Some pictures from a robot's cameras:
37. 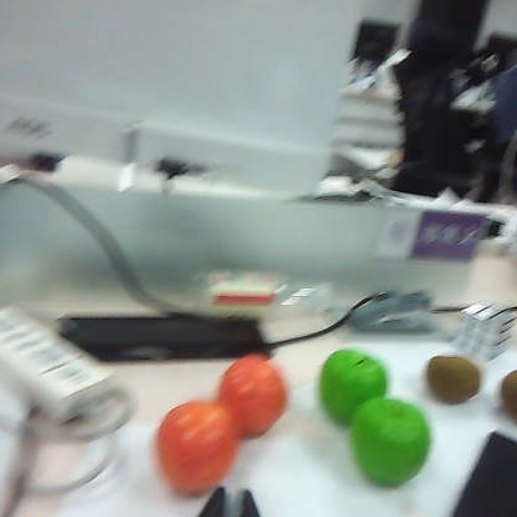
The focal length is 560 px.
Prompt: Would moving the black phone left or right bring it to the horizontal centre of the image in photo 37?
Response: Left.

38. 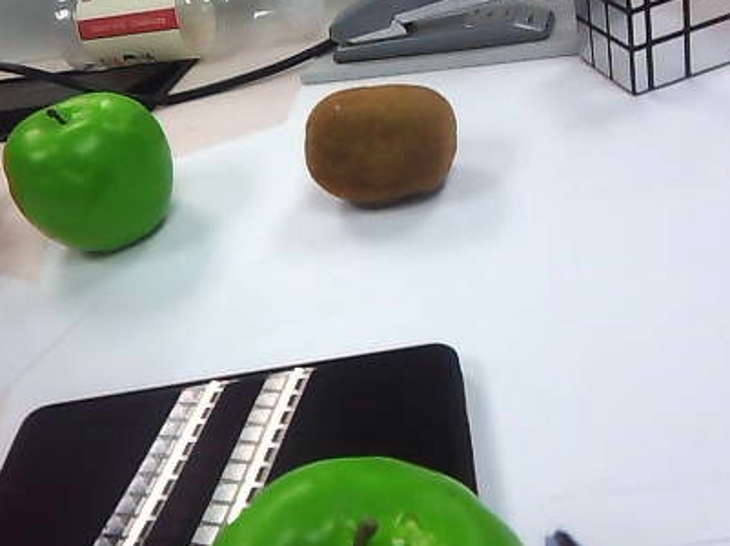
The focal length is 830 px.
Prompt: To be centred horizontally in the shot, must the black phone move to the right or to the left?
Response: Right.

